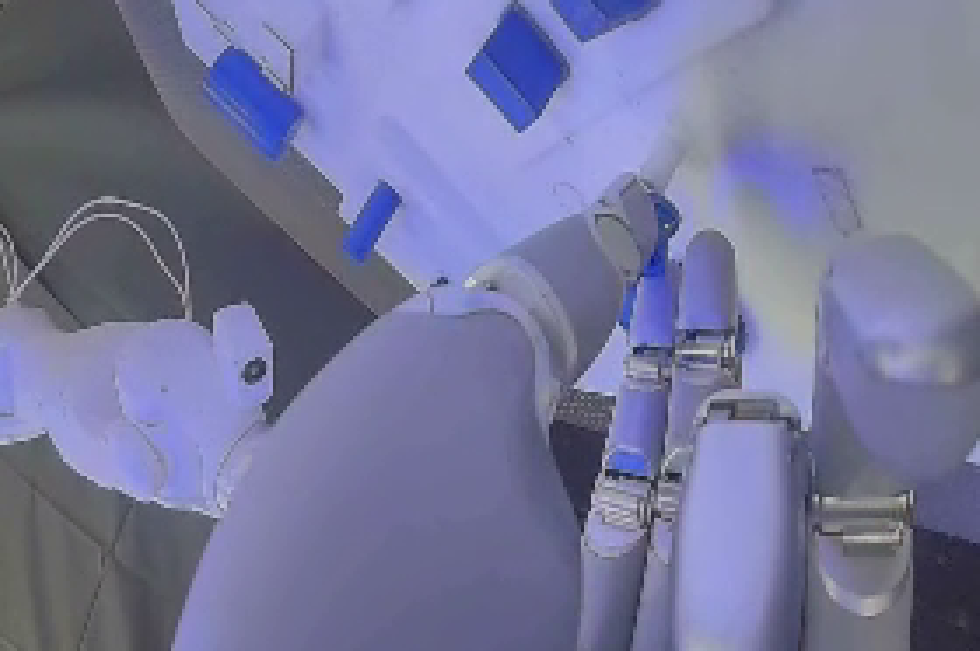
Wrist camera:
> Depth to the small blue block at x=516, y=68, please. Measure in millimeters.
114 mm
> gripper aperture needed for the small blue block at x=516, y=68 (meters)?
0.021 m
